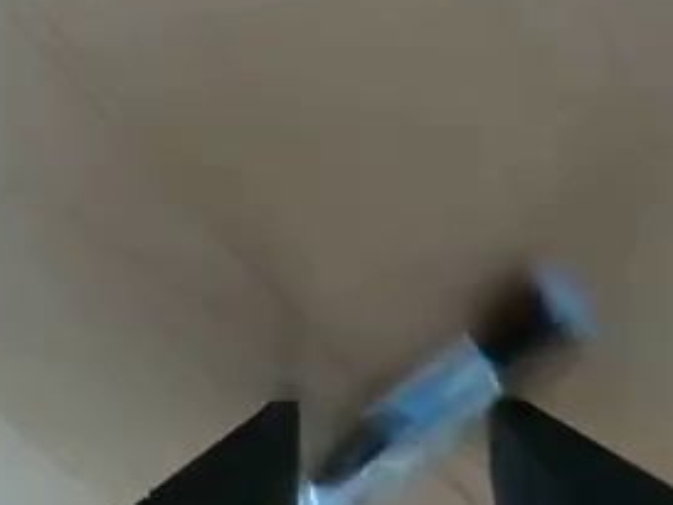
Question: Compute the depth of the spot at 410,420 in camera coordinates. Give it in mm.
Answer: 101 millimeters

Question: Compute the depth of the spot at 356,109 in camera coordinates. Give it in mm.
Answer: 81 millimeters

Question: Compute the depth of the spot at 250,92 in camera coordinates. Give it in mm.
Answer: 81 millimeters

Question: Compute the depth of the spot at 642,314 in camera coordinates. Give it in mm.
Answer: 90 millimeters

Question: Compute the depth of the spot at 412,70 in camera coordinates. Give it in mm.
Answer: 78 millimeters

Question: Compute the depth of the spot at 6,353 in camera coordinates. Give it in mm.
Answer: 101 millimeters

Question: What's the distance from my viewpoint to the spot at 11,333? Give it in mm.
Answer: 99 millimeters

